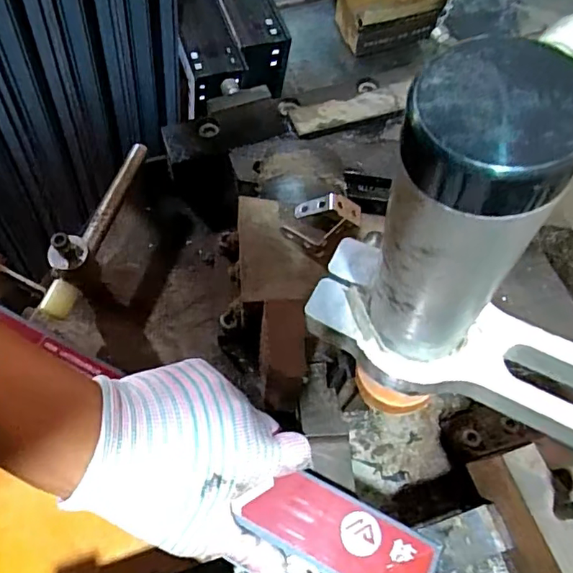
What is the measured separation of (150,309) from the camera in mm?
447

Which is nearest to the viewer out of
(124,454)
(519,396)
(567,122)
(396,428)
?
(567,122)

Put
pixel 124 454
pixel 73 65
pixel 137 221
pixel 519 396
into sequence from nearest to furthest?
pixel 519 396
pixel 124 454
pixel 137 221
pixel 73 65

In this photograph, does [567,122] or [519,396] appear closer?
[567,122]

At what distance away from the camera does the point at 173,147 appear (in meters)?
0.460

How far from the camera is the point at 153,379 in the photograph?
0.321 metres

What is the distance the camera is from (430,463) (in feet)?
1.362

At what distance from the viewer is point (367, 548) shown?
32.4cm

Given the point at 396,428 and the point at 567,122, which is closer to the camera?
the point at 567,122

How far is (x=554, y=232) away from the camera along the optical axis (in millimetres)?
463

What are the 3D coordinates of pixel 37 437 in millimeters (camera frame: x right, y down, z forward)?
(-127, 76, 270)

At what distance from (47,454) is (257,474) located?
111 mm

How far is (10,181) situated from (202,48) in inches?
12.38

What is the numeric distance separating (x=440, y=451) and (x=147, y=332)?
24.3 centimetres

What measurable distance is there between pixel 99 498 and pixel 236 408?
0.085 m

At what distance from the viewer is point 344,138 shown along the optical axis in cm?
46.9

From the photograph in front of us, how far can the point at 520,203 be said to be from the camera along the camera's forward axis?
0.356ft

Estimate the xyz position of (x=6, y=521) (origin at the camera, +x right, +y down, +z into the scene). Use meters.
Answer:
(-0.196, 0.163, 0.373)

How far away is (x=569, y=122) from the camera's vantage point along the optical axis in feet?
0.339

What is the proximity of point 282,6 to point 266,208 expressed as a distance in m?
0.572

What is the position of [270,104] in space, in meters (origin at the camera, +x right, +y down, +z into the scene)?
(-0.015, -0.169, 0.485)

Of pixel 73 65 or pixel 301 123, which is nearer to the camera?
pixel 301 123

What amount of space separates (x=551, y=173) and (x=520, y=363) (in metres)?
0.135
